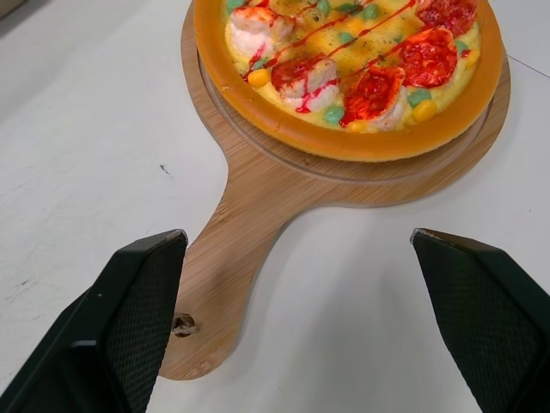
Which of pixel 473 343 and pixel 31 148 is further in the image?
pixel 31 148

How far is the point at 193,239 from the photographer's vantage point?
161 millimetres

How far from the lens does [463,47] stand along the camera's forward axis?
172mm

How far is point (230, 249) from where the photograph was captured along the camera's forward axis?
15.0 centimetres

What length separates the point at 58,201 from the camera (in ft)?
0.538

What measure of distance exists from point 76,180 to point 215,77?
0.283 feet

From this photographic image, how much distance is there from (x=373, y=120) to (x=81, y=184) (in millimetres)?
144

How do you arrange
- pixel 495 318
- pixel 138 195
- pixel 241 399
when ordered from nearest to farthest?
pixel 495 318
pixel 241 399
pixel 138 195

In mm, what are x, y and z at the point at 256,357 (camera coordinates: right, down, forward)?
(-8, 65, 145)

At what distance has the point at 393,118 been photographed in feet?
0.499

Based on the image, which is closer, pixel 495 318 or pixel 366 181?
pixel 495 318

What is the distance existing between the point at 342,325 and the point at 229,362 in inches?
2.05

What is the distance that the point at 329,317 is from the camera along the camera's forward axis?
15.2 centimetres

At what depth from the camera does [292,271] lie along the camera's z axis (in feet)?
0.519

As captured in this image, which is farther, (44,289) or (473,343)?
(44,289)

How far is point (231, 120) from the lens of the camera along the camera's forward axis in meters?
0.174

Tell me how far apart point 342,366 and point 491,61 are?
0.549 ft

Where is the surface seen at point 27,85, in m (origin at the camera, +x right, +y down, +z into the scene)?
(-0.135, -0.066, 0.183)

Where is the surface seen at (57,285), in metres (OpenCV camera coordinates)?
(-0.098, 0.035, 0.152)

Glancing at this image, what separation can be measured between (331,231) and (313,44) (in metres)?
0.094

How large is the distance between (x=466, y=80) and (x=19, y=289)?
234 millimetres

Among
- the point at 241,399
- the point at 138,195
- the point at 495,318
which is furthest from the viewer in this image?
the point at 138,195

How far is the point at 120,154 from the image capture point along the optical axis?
0.571ft
